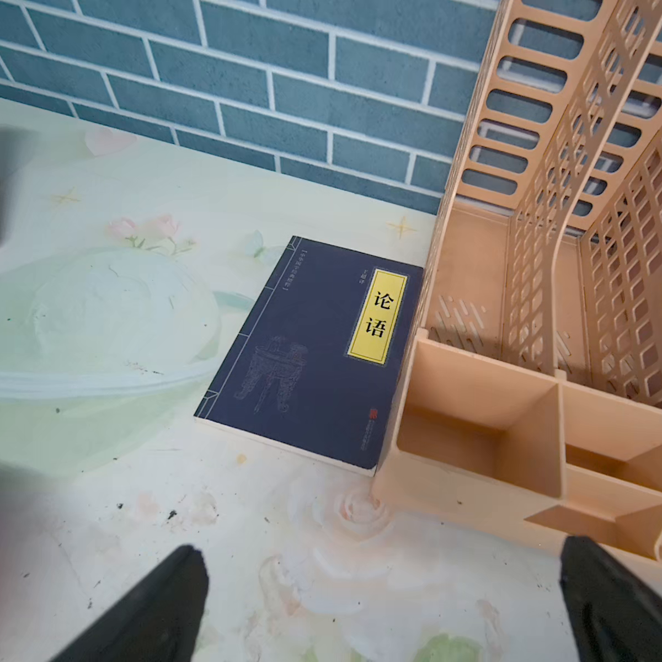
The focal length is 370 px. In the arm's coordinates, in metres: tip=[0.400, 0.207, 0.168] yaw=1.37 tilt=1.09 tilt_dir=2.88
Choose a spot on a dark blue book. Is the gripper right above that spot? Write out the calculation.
Dark blue book: pixel (304, 384)
Where the gripper would land: (344, 598)
Offset right in the picture ≈ -0.038 m
Offset up in the picture ≈ 0.126 m
Picture right, in the arm's axes = (cos(yaw), sin(yaw)) = (cos(1.37), sin(1.37)) = (0.199, 0.980)
Picture up, in the arm's axes = (-sin(yaw), cos(yaw)) = (-0.980, 0.199)
Move = offset right × picture right + offset up × picture up = -0.038 × (0.199, 0.980) + 0.126 × (-0.980, 0.199) = (-0.131, -0.012) m
Goal = tip + move = (0.400, 0.207) + (-0.131, -0.012) = (0.269, 0.195) m
Length of the move = √((-0.131)² + (-0.012)²) = 0.132 m
Lined up (within 0.02 m)? 0.132 ≥ 0.02, so no
